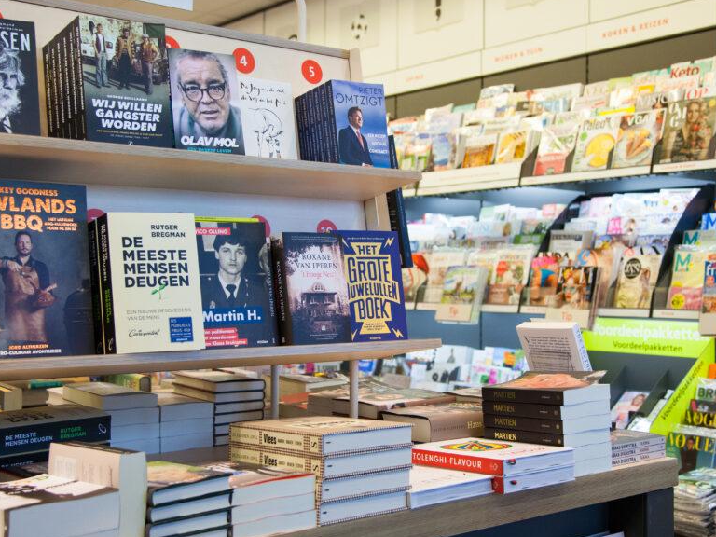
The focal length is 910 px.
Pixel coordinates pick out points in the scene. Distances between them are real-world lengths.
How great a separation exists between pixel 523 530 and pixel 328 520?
821mm

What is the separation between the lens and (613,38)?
4.75m

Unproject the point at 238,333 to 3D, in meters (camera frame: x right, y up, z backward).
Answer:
(-0.27, -0.15, -2.09)

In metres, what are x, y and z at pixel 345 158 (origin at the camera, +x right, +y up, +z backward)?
(-0.03, 0.28, -2.35)

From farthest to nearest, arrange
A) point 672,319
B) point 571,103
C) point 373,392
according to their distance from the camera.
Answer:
point 571,103, point 672,319, point 373,392

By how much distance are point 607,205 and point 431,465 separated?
213 centimetres

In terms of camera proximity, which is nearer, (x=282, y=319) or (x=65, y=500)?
(x=65, y=500)

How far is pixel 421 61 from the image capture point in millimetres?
5904

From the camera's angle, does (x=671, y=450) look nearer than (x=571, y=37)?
Yes

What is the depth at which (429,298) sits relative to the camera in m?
4.24

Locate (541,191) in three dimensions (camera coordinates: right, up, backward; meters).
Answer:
(0.90, 0.38, -4.49)

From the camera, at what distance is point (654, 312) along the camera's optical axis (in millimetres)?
3441

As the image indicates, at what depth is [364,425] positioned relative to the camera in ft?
6.52

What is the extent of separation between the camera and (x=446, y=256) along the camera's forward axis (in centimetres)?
428

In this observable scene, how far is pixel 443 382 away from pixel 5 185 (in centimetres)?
312

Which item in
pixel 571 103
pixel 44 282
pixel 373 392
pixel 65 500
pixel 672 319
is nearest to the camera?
pixel 65 500

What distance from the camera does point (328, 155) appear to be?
7.73 feet

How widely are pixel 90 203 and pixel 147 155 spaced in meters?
0.35

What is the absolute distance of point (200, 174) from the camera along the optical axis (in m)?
2.17

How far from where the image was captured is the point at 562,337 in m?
2.58

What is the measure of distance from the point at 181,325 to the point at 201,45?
870 millimetres

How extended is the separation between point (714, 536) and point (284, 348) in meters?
2.04

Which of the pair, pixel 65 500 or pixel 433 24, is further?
pixel 433 24
